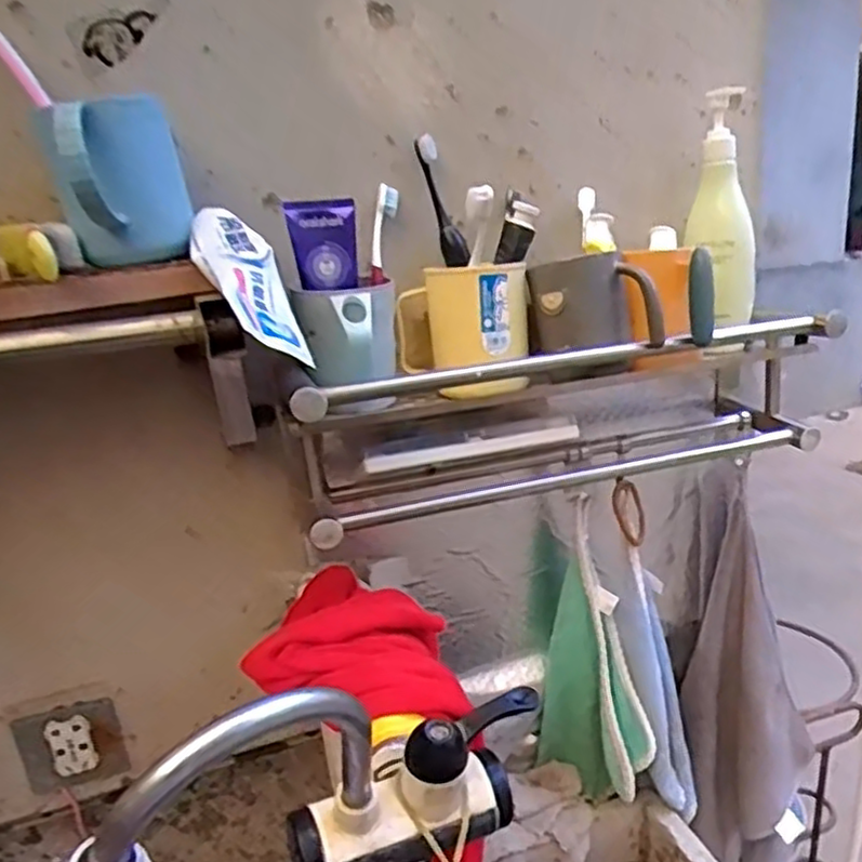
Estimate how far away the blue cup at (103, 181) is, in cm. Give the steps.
Edges: (93, 99), (142, 264)
Actual size ≈ 11.5 cm
Size in the image = √((142 − 93)² + (264 − 99)²) = 172 px
Focal length ≈ 770 px
Depth = focal length × actual size ÷ size in the image = 770 × 11.5 ÷ 172 = 51.5 cm
